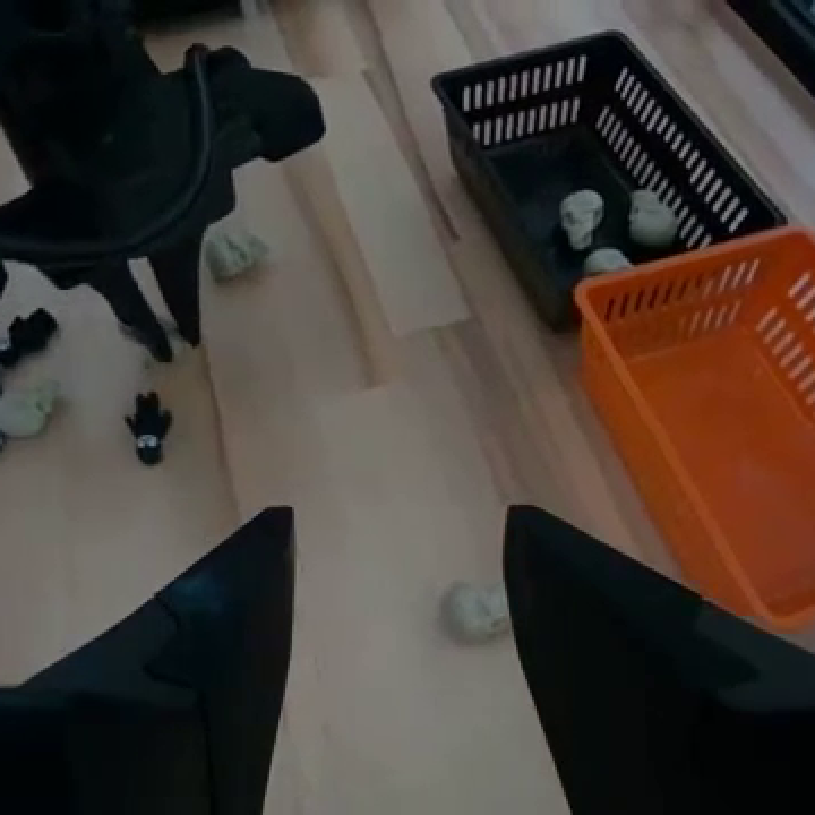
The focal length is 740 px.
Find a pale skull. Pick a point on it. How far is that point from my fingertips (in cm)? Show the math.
Where the fingertips would meet: pixel (395, 538), depth ≈ 10.9 cm
Pale skull: pixel (582, 207), depth ≈ 37.9 cm
Forward = object depth - fingertip depth = 37.9 - 10.9 = 27.0 cm
Right of the fingertips ≈ 12.3 cm
Down from the fingertips ≈ -12.5 cm
Straight-line distance = √(forward² + right² + down²) = √(27.0² + 12.3² + (-12.5)²) = 32.2 cm
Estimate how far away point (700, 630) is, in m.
0.068
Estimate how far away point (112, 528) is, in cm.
32.7
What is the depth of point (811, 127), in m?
0.430
